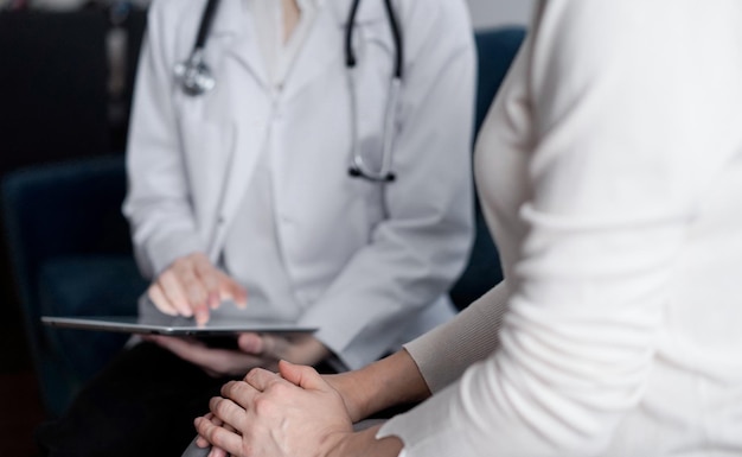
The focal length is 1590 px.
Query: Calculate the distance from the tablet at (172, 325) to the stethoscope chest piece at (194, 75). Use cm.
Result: Around 32.8 centimeters, point to point.
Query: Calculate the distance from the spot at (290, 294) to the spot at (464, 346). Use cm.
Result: Around 37.8 centimeters, point to point.
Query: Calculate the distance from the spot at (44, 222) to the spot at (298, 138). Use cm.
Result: Around 52.2 centimeters, point to point.
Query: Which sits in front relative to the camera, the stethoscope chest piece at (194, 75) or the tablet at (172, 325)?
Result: I'd say the tablet.
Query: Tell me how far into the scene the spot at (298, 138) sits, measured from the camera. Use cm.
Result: About 157.4 centimeters from the camera.
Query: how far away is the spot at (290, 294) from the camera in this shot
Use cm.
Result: It's 158.8 centimeters away.
